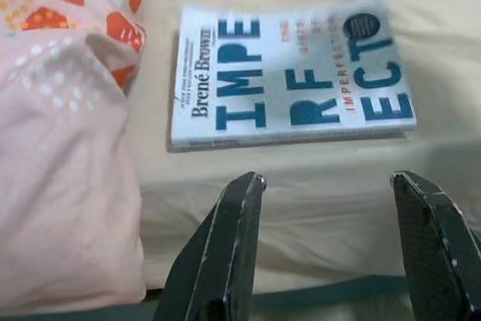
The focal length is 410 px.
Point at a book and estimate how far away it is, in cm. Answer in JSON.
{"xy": [312, 74], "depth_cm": 34.9}
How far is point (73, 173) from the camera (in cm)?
24.0
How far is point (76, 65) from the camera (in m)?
0.258
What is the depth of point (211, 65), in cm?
34.7
